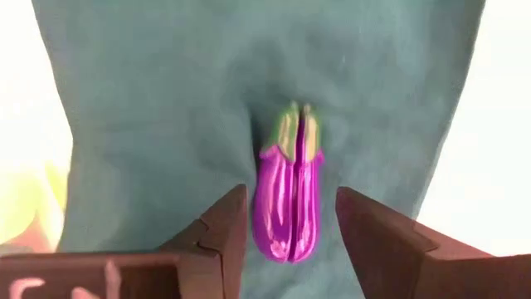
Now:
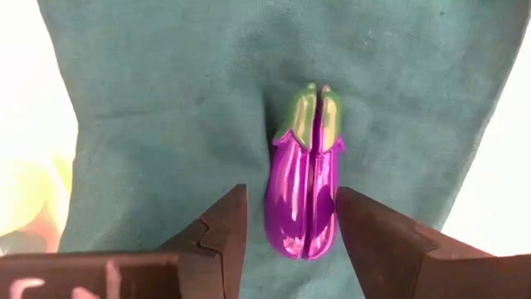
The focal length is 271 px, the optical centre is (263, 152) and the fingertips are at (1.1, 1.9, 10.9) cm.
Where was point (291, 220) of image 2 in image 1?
[278, 225]
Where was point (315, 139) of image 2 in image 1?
[298, 152]
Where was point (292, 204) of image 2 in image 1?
[278, 210]
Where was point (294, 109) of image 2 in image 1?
[278, 125]
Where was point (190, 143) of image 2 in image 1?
[182, 155]
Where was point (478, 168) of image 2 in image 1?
[439, 175]
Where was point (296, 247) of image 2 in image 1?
[282, 251]
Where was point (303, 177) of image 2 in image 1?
[288, 186]
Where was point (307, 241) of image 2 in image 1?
[292, 245]
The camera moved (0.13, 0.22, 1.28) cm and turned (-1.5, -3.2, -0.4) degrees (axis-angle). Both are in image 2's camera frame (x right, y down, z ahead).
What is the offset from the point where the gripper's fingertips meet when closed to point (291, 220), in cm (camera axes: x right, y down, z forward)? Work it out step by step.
In image 1: (278, 225)
Lens distortion: small
Without the rotation = (278, 225) rotated by (1.5, 3.2, 0.4) degrees = (293, 218)
Shift in x = 293 - 291 = 2 px, too small to triangulate
Depth by eye ≈ 11.4 cm
Right of the camera = (x - centre x) · depth / focal length = (291 - 263) · 11.4 / 271 = 1.2 cm
Down from the camera = (y - centre y) · depth / focal length = (220 - 152) · 11.4 / 271 = 2.9 cm
Offset = (right, down, depth) - fingertips = (1.2, 2.9, 11.4) - (1.1, 1.9, 10.9) = (0.1, 1.0, 0.5) cm
Would the fingertips close on that exact spot? maybe
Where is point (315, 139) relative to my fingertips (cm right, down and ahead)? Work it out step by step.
In image 1: (298, 152)
Lens distortion: small
Without the rotation = (298, 152) rotated by (1.5, 3.2, 0.4) degrees = (314, 145)
Shift in y = 145 - 139 = 6 px, too small to triangulate
Depth by eye ≈ 11.2 cm
Right of the camera = (x - centre x) · depth / focal length = (315 - 263) · 11.2 / 271 = 2.1 cm
Down from the camera = (y - centre y) · depth / focal length = (139 - 152) · 11.2 / 271 = -0.5 cm
Offset = (right, down, depth) - fingertips = (2.1, -0.5, 11.2) - (1.1, 1.9, 10.9) = (1.0, -2.4, 0.3) cm
Would the fingertips close on that exact spot? no
